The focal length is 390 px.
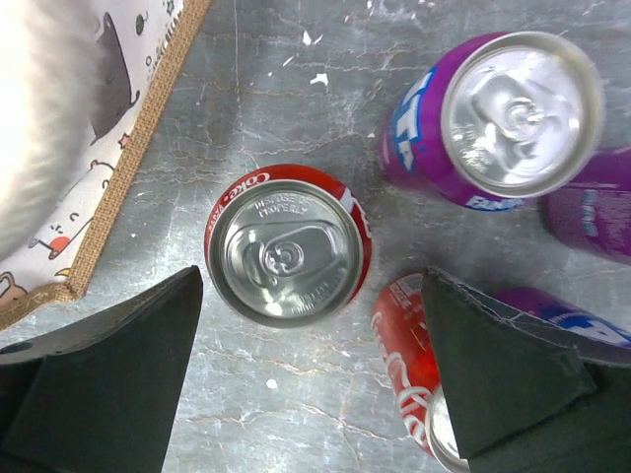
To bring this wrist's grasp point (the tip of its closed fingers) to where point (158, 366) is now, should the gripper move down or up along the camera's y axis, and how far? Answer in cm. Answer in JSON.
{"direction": "down", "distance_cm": 1.9}

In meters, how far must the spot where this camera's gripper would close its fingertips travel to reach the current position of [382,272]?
0.112

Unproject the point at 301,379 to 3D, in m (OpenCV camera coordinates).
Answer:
(-0.010, 0.097, 0.263)

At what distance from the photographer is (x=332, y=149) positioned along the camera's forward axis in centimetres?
24.0

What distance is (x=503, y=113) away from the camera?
5.02 inches

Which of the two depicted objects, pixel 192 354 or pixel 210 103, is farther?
pixel 192 354

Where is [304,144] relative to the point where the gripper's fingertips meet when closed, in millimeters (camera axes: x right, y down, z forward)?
(-5, -75, 90)

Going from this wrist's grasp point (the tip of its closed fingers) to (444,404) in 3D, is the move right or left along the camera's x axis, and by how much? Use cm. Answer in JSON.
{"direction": "right", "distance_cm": 4.8}

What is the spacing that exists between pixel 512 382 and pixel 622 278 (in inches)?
9.23

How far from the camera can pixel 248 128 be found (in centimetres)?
23.8

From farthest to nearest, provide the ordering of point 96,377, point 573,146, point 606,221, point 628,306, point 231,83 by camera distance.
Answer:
point 628,306 → point 231,83 → point 606,221 → point 573,146 → point 96,377

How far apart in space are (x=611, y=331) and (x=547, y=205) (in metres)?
0.094

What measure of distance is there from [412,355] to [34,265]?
0.207 metres

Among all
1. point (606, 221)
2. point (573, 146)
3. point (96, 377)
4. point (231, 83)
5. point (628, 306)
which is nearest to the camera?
point (96, 377)

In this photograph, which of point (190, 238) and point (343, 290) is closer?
point (343, 290)

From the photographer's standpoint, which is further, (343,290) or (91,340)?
(343,290)

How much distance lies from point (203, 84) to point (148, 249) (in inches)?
4.34

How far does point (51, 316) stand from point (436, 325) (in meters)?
0.252

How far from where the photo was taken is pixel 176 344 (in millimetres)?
122

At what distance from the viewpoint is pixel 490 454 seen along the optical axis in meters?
0.094

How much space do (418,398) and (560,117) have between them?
11.2 cm

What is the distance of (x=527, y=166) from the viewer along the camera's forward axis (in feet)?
0.427

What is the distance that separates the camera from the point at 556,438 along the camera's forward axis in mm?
70

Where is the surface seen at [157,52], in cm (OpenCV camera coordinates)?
(-8.8, -10.3, 21.2)

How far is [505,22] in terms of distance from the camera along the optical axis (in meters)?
0.229

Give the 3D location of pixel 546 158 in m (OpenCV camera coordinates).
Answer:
(0.079, -0.027, 0.130)

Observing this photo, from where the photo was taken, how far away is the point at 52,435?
66 millimetres
